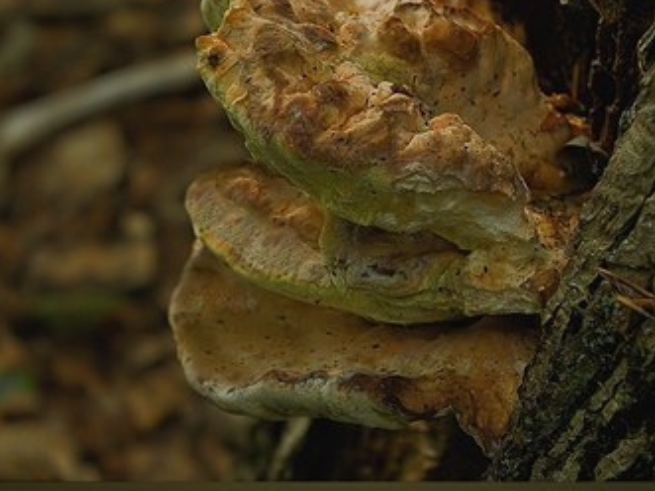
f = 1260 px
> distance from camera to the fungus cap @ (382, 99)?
45.3 cm
